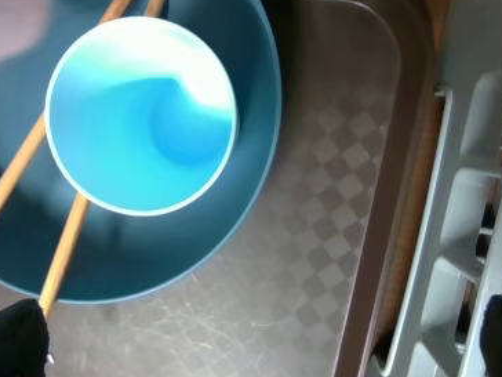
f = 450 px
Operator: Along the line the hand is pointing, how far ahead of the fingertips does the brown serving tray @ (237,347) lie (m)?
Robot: About 0.128 m.
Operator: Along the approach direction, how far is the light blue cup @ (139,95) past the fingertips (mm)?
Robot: The light blue cup @ (139,95): 171 mm.
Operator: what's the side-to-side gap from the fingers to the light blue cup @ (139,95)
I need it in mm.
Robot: It comes to 64 mm left.
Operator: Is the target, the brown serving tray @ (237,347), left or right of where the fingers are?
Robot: I'd say left.
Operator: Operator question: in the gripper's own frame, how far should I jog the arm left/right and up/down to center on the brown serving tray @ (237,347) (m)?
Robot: Move the gripper 0.010 m left and 0.136 m down.
